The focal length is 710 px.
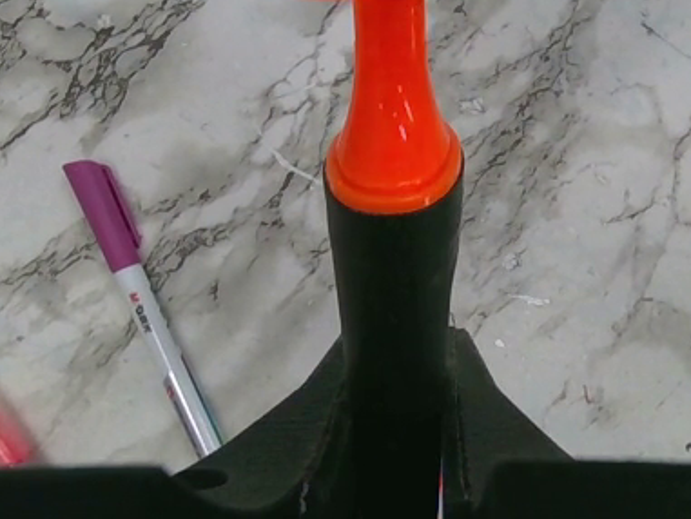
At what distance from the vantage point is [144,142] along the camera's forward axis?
0.279 metres

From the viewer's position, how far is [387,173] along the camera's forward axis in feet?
0.253

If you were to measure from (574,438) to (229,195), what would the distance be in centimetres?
17.5

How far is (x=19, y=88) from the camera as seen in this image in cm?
27.3

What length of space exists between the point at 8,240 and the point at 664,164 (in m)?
0.272

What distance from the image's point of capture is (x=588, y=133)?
308 mm

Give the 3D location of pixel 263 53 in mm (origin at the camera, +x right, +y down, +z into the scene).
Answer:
(-32, -82, 288)

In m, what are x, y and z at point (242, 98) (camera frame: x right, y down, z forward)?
(-0.040, -0.063, 0.285)

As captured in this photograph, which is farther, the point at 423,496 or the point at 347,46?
the point at 347,46

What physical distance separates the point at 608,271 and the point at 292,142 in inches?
5.79

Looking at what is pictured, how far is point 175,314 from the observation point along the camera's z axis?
27.5 centimetres

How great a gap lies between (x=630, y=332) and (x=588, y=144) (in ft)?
0.284

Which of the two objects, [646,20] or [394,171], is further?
[646,20]

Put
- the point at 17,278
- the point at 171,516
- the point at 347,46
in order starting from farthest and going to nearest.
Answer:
the point at 347,46, the point at 17,278, the point at 171,516

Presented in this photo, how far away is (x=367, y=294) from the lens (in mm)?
86

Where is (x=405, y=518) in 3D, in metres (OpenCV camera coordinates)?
(0.010, 0.042, 0.116)

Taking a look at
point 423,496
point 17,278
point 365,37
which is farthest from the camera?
point 17,278

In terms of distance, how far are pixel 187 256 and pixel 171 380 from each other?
4.6cm

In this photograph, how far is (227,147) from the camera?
28.3 cm

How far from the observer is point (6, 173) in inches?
10.64

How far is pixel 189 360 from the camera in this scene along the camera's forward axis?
0.901ft

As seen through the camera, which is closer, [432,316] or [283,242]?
[432,316]

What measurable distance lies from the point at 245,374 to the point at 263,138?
0.092 meters
